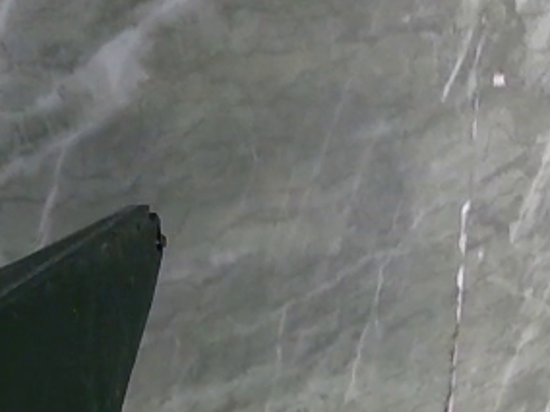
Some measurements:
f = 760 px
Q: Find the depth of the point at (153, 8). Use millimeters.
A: Approximately 190 millimeters.
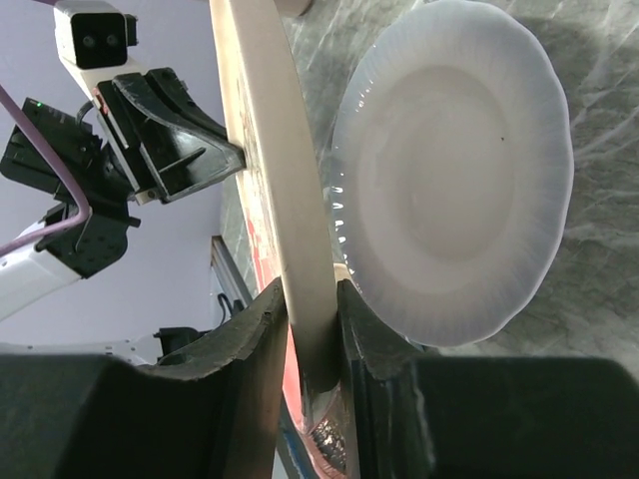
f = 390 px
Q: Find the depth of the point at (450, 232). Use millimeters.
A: Approximately 242 millimeters.
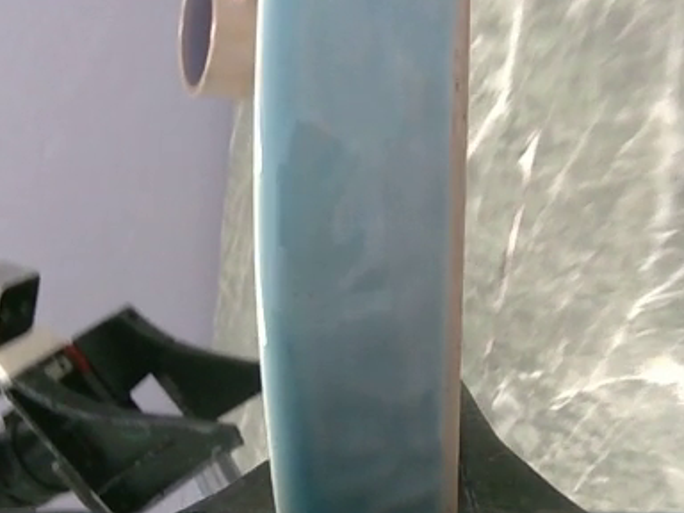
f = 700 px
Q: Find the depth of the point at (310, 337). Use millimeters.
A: Approximately 63 millimeters.
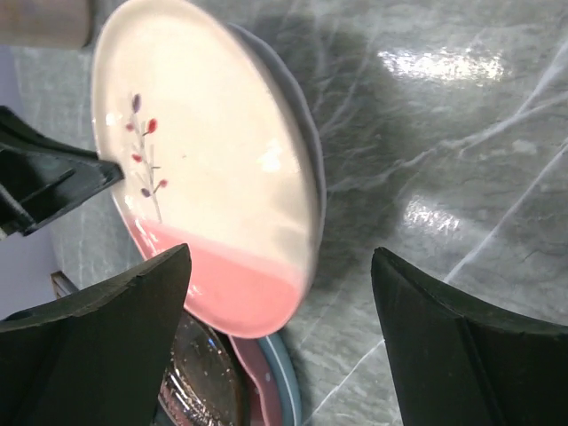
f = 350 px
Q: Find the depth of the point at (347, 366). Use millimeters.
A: Approximately 243 millimeters.
